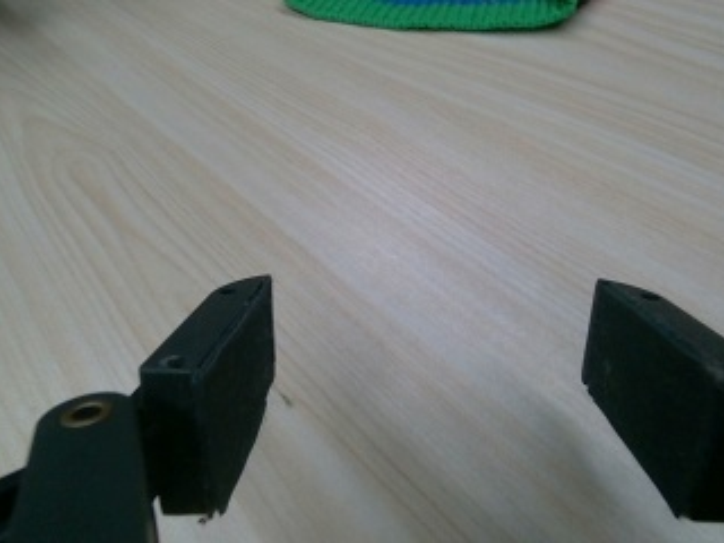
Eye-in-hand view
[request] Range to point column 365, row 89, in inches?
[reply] Around 7.9 inches.
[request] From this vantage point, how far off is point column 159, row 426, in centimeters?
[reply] Around 6.6 centimeters.
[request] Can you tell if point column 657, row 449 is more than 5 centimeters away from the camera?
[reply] Yes.
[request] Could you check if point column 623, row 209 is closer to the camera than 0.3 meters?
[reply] Yes.
